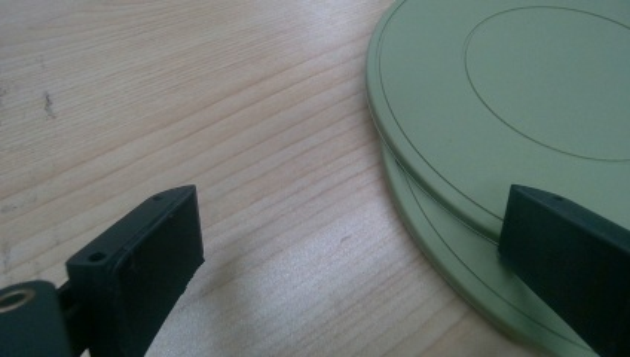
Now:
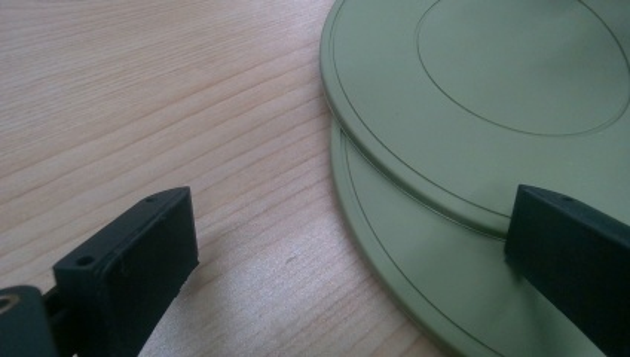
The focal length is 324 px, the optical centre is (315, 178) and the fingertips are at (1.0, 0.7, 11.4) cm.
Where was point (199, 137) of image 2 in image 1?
[256, 127]
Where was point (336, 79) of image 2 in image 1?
[379, 84]
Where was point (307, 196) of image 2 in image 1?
[358, 182]
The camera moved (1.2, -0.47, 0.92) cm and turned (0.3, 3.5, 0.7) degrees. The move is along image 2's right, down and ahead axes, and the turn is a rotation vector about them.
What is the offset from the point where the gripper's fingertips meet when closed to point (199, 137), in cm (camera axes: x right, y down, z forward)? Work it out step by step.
Same point in image 1: (256, 127)
Lens distortion: small
Corrected for the turn = (256, 127) rotated by (-0.3, -3.5, -0.7) degrees = (235, 129)
Shift in x = 235 - 199 = 36 px
Pixels from centre = 235 - 315 = -80 px
Depth = (focal length * move right - pixels from centre * move ahead) / shift = (324 * 1.2 - (-80) * 0.92) / 36 = (388.8 - (-73.6)) / 36 = 462.4 / 36 = 12.8 cm
Right of the camera = (x - centre x) * depth / focal length = (199 - 315) * 12.8 / 324 = -4.6 cm
Down from the camera = (y - centre y) * depth / focal length = (137 - 178) * 12.8 / 324 = -1.6 cm
Offset = (right, down, depth) - fingertips = (-4.6, -1.6, 12.8) - (1.0, 0.7, 11.4) = (-5.6, -2.3, 1.4) cm
Would the fingertips close on that exact spot? no
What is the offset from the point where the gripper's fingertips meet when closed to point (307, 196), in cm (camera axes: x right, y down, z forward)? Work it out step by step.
Same point in image 1: (358, 182)
Lens distortion: small
Corrected for the turn = (358, 182) rotated by (-0.3, -3.5, -0.7) degrees = (338, 183)
Shift in x = 338 - 307 = 31 px
Pixels from centre = 338 - 315 = 23 px
Depth = (focal length * move right - pixels from centre * move ahead) / shift = (324 * 1.2 - 23 * 0.92) / 31 = (388.8 - 21.16) / 31 = 367.64 / 31 = 11.9 cm
Right of the camera = (x - centre x) * depth / focal length = (307 - 315) * 11.9 / 324 = -0.3 cm
Down from the camera = (y - centre y) * depth / focal length = (196 - 178) * 11.9 / 324 = 0.7 cm
Offset = (right, down, depth) - fingertips = (-0.3, 0.7, 11.9) - (1.0, 0.7, 11.4) = (-1.3, 0.0, 0.5) cm
Would the fingertips close on that exact spot? maybe
